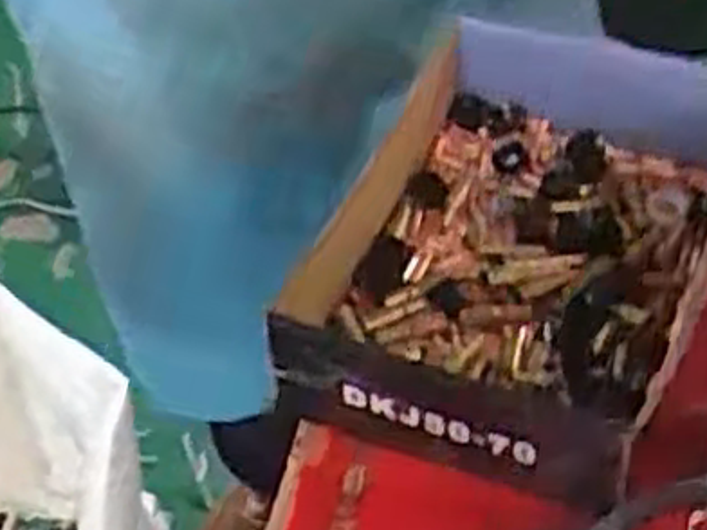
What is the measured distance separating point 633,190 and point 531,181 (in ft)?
0.185

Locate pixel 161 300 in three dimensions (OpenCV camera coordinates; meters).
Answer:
(-0.146, 0.027, 0.961)

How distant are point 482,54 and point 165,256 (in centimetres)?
32.3

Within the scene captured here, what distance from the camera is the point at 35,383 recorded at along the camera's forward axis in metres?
1.205

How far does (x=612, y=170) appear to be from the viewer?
0.703m

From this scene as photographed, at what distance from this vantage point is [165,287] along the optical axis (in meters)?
0.954

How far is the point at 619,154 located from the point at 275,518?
288 millimetres

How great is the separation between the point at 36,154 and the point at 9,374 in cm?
76.6

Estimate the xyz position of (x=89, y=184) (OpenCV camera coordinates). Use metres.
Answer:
(-0.196, -0.060, 0.942)

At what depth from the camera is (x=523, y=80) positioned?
29.32 inches

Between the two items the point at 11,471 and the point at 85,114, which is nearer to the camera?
the point at 85,114

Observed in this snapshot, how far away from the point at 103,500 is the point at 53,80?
442 mm

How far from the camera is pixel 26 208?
5.980 feet

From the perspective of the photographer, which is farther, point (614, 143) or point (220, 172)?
point (220, 172)

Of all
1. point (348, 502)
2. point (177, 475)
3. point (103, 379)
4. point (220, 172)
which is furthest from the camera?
point (177, 475)

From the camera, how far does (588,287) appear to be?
2.100 ft

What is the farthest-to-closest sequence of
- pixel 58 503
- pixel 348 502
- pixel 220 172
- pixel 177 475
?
pixel 177 475 → pixel 58 503 → pixel 220 172 → pixel 348 502

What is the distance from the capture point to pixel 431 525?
0.570 meters

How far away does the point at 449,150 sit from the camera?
708mm

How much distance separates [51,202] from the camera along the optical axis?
1.821 meters

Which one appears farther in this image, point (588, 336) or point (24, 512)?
point (24, 512)

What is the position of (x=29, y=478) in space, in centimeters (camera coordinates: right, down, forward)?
(-32.3, 21.3, 125.9)

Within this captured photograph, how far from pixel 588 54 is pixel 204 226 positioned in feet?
1.026
